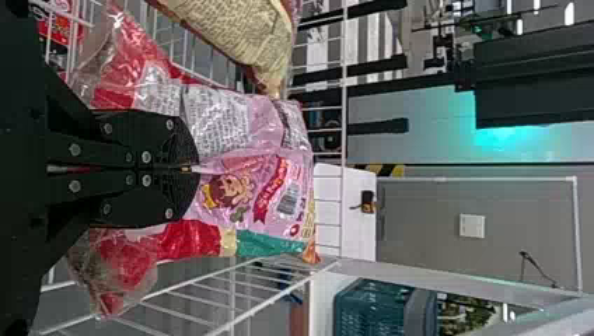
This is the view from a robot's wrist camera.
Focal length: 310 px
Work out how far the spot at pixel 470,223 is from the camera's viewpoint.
Its depth is about 1.684 m.
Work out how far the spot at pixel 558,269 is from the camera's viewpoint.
Its depth is about 1.473 m.
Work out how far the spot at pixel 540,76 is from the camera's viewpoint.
Its depth is about 1.035 m.
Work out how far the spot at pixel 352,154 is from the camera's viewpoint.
Its depth is about 2.085 m.
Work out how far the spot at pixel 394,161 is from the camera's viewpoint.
Its depth is about 1.953 m.
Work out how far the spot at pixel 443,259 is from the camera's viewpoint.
Its depth is about 1.739 m.
